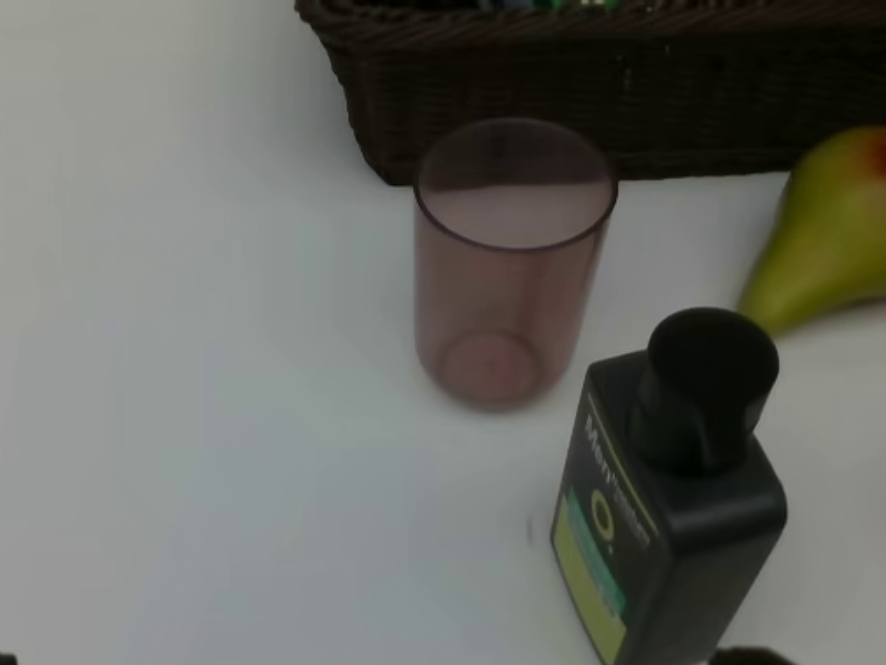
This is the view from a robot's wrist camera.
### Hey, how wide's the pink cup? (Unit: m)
0.061 metres, roughly.

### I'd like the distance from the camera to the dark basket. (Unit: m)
0.427 metres.

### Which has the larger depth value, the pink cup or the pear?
the pear

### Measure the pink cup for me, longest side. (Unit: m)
Roughly 0.104 metres at its longest.

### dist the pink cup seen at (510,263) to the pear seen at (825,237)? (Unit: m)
0.142 metres or so.

